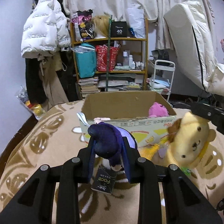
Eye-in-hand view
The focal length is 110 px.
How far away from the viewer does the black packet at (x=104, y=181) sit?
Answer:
Approximately 8in.
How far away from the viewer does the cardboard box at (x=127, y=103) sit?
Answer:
Approximately 14in.
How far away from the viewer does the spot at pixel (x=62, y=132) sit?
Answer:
Approximately 14in.
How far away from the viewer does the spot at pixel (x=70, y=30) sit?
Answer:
Approximately 27in.
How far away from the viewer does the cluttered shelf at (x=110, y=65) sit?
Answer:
Approximately 36in.
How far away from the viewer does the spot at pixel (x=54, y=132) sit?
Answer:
Approximately 14in.
